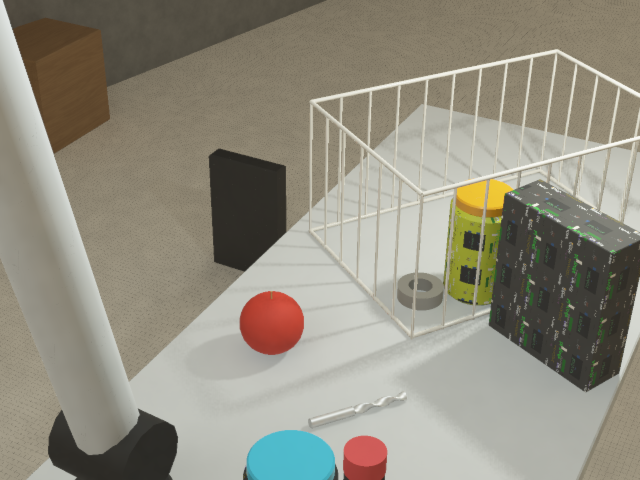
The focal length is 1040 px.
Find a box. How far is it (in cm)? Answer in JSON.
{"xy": [565, 283], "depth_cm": 119.2}
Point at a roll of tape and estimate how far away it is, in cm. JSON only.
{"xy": [423, 298], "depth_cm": 134.9}
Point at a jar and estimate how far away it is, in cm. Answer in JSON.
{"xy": [471, 241], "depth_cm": 131.4}
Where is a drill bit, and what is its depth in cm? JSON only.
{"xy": [353, 410], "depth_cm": 117.8}
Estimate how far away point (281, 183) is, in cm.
265.4
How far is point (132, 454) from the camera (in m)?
0.946
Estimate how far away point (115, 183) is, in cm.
324.9
